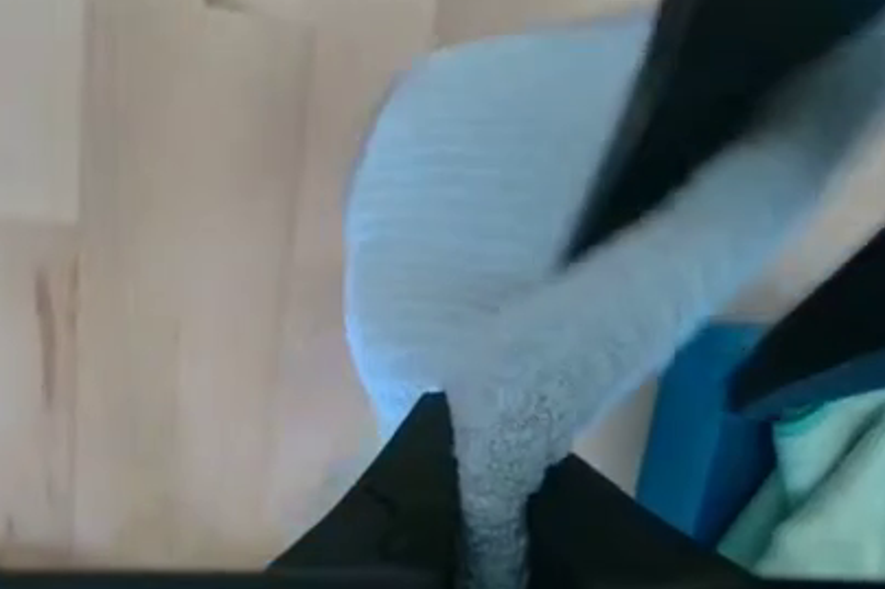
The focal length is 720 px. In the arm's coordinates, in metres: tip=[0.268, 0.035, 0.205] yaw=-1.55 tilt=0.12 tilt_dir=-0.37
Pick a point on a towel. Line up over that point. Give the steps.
Towel: at (487, 520)
Spot straight below the gripper: (394, 244)
Offset right in the image ≈ -0.001 m
Offset up in the image ≈ 0.004 m
Image right, in the arm's axes = (cos(yaw), sin(yaw)) = (cos(-1.55), sin(-1.55)) = (0.021, -1.000)
Image up, in the arm's axes = (-sin(yaw), cos(yaw)) = (1.000, 0.021)
Move = offset right · image right + offset up · image up = -0.001 · (0.021, -1.000) + 0.004 · (1.000, 0.021) = (0.004, 0.001) m
Goal = tip + move = (0.268, 0.035) + (0.004, 0.001) = (0.272, 0.036) m
Distance to move = √(0.004² + 0.001²) = 0.004 m
Lined up to begin with (within 0.02 m)? 0.004 < 0.02, so yes
